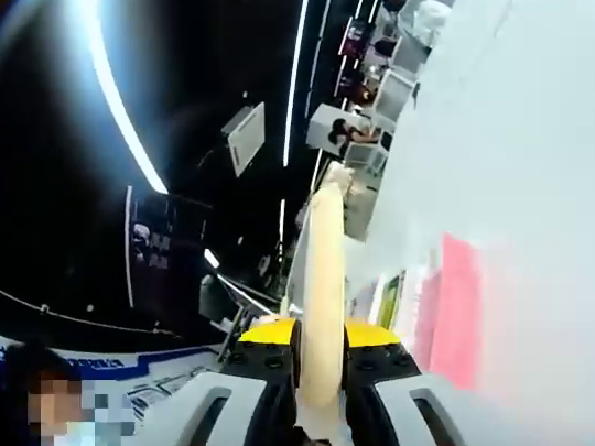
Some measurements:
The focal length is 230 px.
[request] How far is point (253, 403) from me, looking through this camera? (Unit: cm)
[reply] 5.3 cm
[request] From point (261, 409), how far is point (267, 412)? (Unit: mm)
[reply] 2 mm
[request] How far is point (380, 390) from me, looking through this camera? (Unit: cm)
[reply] 5.3 cm
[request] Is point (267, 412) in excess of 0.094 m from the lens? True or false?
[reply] False
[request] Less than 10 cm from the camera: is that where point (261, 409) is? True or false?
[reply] True
